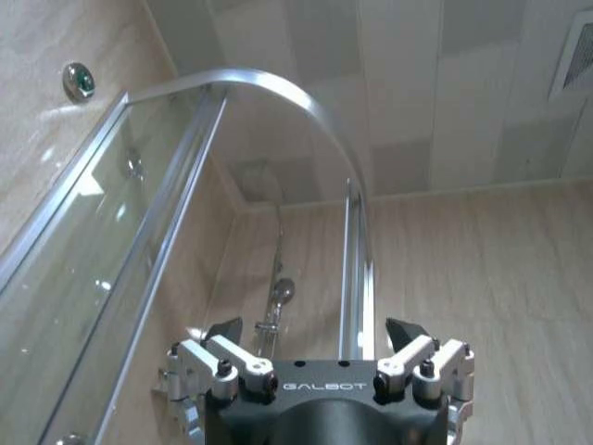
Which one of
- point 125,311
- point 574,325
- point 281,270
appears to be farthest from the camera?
point 281,270

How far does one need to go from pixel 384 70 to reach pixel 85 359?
1101 millimetres

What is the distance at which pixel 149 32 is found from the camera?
118.0 cm

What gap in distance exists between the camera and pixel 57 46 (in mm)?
852

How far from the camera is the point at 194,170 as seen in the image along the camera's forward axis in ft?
2.429

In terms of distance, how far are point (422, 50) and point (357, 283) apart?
2.198ft

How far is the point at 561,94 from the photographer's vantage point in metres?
1.081

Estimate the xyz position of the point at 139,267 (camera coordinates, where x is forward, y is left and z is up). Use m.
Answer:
(0.613, 0.328, -0.061)

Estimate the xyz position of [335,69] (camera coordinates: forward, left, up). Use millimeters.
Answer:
(1149, -137, 454)

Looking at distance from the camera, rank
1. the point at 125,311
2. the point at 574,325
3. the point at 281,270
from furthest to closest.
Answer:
1. the point at 281,270
2. the point at 574,325
3. the point at 125,311

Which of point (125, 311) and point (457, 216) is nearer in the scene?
point (125, 311)

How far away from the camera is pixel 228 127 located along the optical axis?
134.8cm

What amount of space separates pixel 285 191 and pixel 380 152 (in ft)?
1.604

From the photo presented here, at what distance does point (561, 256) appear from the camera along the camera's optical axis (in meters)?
1.138

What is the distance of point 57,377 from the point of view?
32.62 inches

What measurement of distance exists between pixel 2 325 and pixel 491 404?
1.408m

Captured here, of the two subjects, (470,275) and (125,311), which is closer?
(125,311)

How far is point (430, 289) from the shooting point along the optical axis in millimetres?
1214

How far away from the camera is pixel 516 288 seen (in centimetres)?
112.7

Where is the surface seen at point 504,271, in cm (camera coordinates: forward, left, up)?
(116.9, -79.8, -12.7)

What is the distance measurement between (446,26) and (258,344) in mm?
1136

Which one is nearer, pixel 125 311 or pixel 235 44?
pixel 125 311

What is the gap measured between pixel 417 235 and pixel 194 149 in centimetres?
99.5
